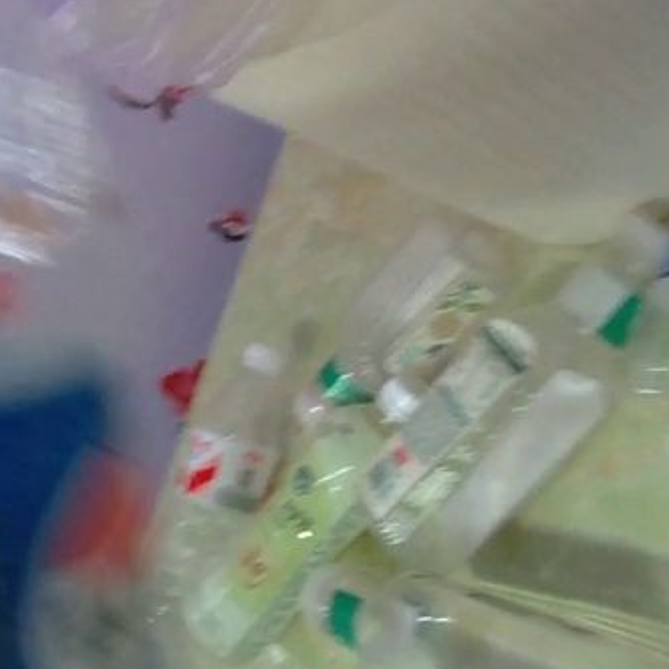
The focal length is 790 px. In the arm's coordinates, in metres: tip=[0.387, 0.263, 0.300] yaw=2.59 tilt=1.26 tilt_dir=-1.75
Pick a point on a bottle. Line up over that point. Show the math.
Bottle: at (476, 663)
Going straight down, the gripper lands: right of the picture
Gap right in the picture ≈ -0.227 m
Gap up in the picture ≈ 0.048 m
Picture right, in the arm's axes = (cos(yaw), sin(yaw)) = (cos(2.59), sin(2.59)) = (-0.852, 0.524)
Picture up, in the arm's axes = (-sin(yaw), cos(yaw)) = (-0.524, -0.852)
Move = gap right · picture right + gap up · picture up = -0.227 · (-0.852, 0.524) + 0.048 · (-0.524, -0.852) = (0.168, -0.160) m
New position = tip + move = (0.387, 0.263) + (0.168, -0.160) = (0.555, 0.103) m
Distance to move = √(0.168² + (-0.160)²) = 0.232 m
Lined up to begin with (within 0.02 m)? 0.232 ≥ 0.02, so no
